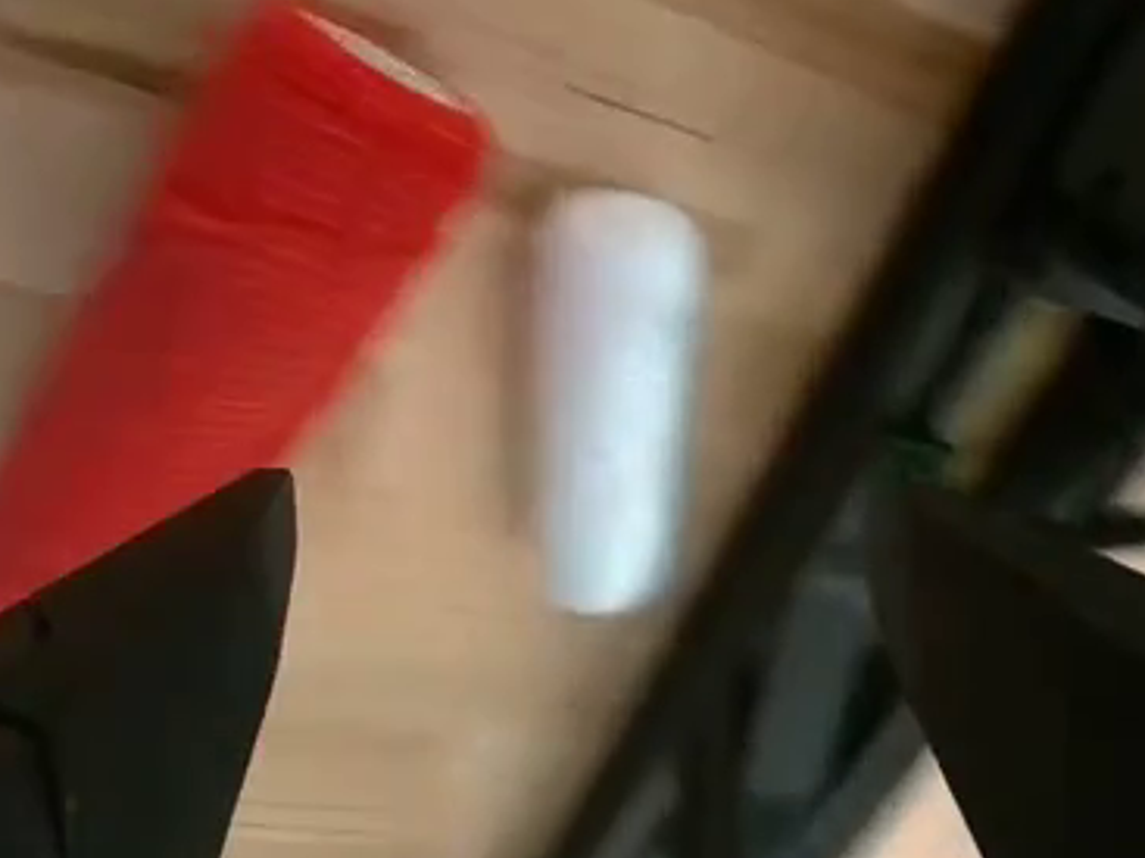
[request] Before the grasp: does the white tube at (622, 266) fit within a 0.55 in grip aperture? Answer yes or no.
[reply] no
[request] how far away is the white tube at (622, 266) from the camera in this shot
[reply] It's roughly 7.4 in from the lens.
